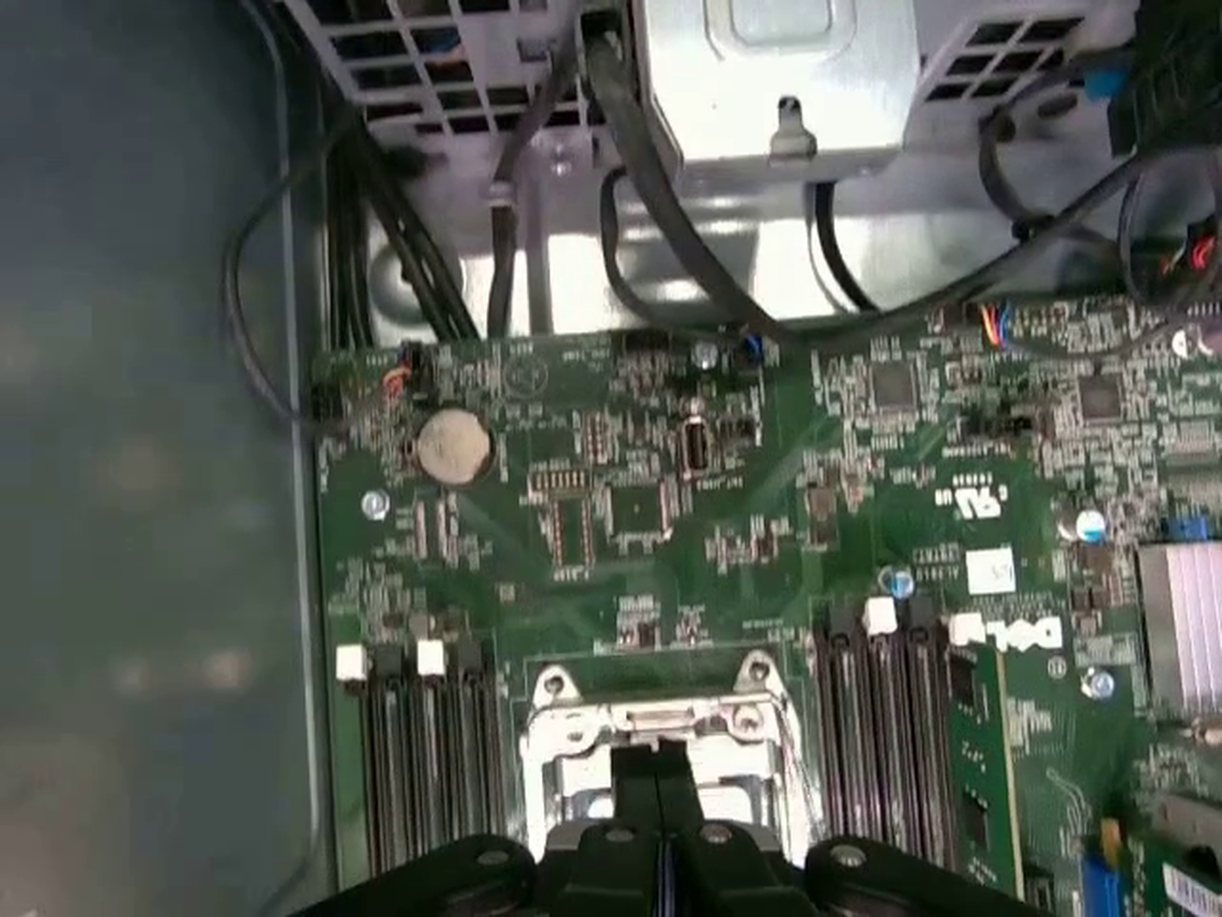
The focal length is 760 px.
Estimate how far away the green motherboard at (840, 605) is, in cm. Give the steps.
Physical size ≈ 23.0 cm
Opposite edges: (325, 605), (1182, 605)
Apparent size = 1182 - 325 = 857 px
Depth = focal length · physical size / apparent size = 760 · 23.0 / 857 = 20.4 cm
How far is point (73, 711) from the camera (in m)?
0.116
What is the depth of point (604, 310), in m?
0.227
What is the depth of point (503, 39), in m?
0.180
